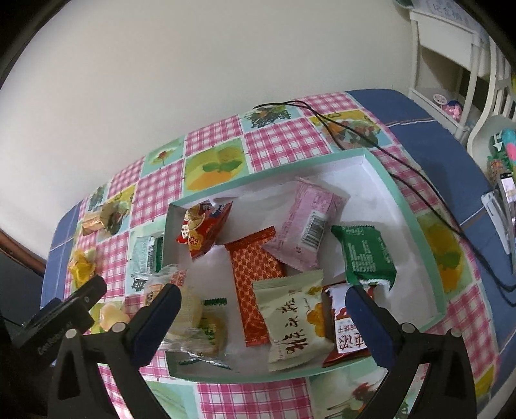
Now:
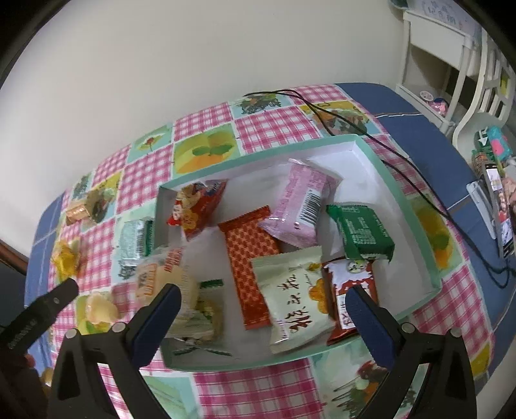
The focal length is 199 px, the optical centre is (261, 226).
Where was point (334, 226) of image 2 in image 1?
[339, 247]
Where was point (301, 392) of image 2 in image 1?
[295, 407]
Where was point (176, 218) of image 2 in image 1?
[184, 237]
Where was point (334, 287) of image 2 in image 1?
[333, 312]
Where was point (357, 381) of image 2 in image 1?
[352, 402]
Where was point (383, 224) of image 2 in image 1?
[391, 244]
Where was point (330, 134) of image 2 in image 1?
[339, 148]
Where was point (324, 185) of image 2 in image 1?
[329, 206]
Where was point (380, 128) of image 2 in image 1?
[392, 138]
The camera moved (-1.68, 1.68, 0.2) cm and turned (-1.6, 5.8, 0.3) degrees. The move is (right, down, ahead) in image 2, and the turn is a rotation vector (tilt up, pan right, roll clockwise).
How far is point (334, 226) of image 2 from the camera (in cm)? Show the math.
Same point in image 1: (339, 247)
Lens distortion: small
With the camera's turn undone = (339, 247) rotated by (1.6, -5.8, -0.3) degrees = (317, 240)
Disparity in x = 317 - 334 = -17 px
Pixels from centre = 317 - 261 = 56 px
Depth = (focal length * move right - pixels from centre * move ahead) / disparity = (199 * (-1.68) - 56 * 0.2) / (-17) = (-334.32 - 11.2) / (-17) = -345.52 / (-17) = 20.3 cm
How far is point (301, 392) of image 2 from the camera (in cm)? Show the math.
Same point in image 1: (295, 407)
Lens distortion: too large to triangulate
Estimated depth ≈ 13.7 cm
